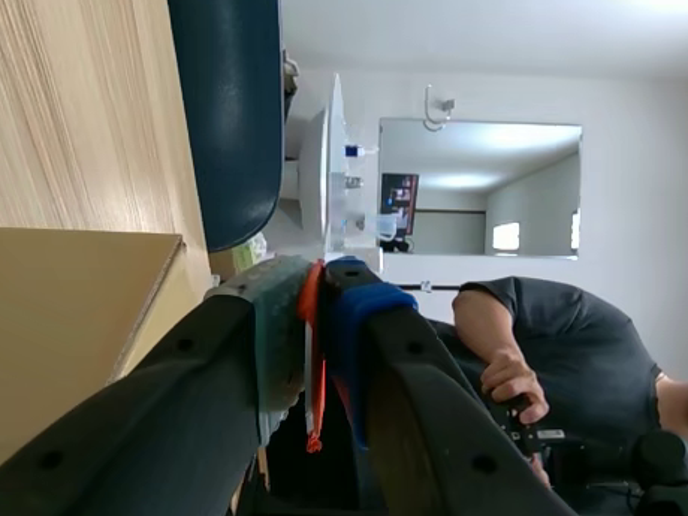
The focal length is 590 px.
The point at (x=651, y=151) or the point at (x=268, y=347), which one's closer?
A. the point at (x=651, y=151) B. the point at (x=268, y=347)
B. the point at (x=268, y=347)
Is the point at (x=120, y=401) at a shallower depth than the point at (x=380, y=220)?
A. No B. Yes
B. Yes
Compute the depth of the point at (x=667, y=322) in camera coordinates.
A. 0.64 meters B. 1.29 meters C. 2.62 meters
C. 2.62 meters
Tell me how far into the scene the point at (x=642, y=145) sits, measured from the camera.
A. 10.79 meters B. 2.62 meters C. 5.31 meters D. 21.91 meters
B. 2.62 meters
